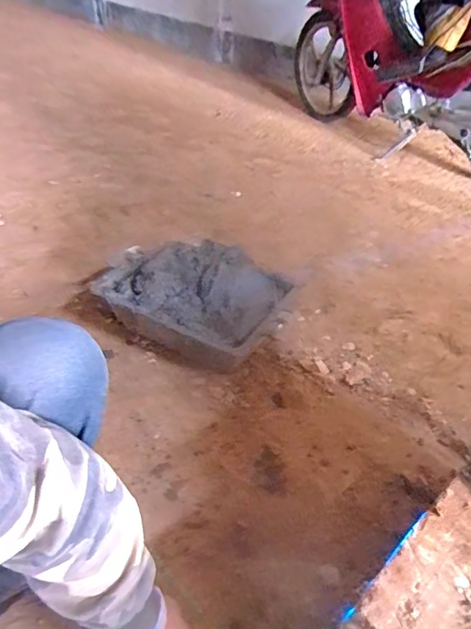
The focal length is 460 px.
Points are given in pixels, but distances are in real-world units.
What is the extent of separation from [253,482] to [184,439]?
169 millimetres

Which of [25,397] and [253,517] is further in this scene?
[253,517]

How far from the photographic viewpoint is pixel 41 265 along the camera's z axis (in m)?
1.39

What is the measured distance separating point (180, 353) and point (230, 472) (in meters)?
0.36

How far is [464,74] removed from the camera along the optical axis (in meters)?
2.12

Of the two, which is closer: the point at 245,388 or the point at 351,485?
the point at 351,485

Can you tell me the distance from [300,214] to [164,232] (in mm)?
551

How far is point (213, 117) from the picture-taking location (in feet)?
8.50

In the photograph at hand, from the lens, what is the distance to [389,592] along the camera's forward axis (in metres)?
0.36

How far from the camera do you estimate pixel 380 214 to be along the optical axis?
6.332 ft

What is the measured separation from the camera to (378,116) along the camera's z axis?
2.51 metres

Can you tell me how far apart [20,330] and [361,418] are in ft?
2.56

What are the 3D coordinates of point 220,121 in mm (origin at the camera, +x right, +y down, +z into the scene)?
(-70, -975, 2541)

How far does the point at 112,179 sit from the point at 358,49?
4.828 ft

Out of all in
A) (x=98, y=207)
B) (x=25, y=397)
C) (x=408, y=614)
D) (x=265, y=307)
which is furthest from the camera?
(x=98, y=207)

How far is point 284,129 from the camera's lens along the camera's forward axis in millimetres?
2581

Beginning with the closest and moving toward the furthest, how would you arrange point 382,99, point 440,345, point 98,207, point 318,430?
point 318,430 < point 440,345 < point 98,207 < point 382,99

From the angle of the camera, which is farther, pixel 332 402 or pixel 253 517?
pixel 332 402

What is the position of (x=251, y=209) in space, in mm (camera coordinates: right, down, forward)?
(66, -397, 1859)

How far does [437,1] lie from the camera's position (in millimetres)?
2052

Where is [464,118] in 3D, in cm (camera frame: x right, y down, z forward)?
(105.1, -88.3, 220.7)

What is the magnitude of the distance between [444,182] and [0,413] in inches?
93.34

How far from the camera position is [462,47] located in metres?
2.06
